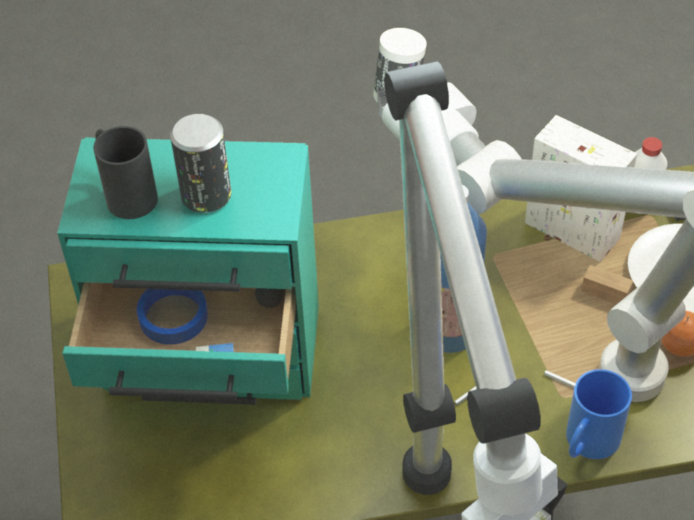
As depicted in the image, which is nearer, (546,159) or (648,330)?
(648,330)

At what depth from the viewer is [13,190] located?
3114mm

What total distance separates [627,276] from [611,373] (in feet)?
0.95

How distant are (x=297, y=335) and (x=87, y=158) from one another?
0.38 meters

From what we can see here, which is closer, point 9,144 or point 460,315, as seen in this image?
point 460,315

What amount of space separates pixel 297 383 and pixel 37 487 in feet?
2.92

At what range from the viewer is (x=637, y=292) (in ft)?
6.06

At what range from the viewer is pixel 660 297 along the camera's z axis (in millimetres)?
1791

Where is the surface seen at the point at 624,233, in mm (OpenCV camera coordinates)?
(448, -43, 2178)

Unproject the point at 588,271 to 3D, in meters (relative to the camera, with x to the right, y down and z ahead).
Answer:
(0.372, 0.017, 2.087)

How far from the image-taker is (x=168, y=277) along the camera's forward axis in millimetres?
1774

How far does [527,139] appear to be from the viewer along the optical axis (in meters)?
3.17

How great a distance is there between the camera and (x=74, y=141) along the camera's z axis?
3.21 metres

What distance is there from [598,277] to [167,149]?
2.296ft

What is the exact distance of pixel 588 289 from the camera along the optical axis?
2095 millimetres

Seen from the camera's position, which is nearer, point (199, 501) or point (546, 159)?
point (199, 501)

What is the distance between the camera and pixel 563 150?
2028 mm
